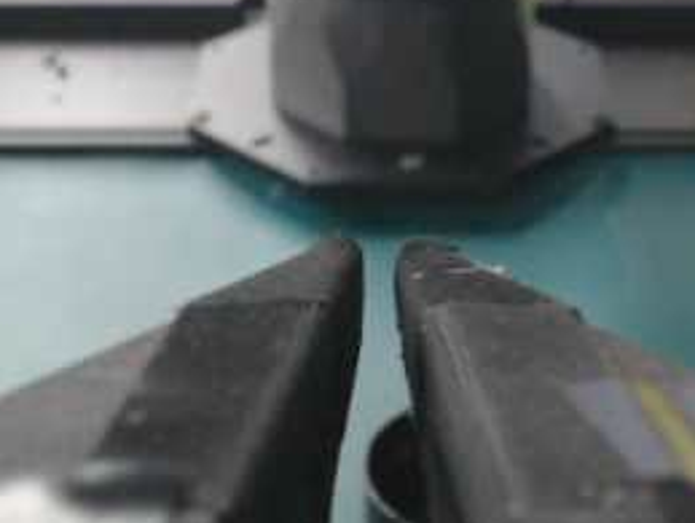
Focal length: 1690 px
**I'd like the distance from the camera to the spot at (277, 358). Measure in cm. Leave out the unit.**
8.9

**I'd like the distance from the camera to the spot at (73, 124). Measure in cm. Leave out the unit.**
88.3

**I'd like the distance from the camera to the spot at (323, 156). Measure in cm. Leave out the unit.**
79.7

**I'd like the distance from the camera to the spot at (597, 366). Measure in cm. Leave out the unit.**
8.9

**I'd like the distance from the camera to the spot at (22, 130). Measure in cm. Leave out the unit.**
87.0

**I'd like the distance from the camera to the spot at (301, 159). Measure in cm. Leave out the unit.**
79.5

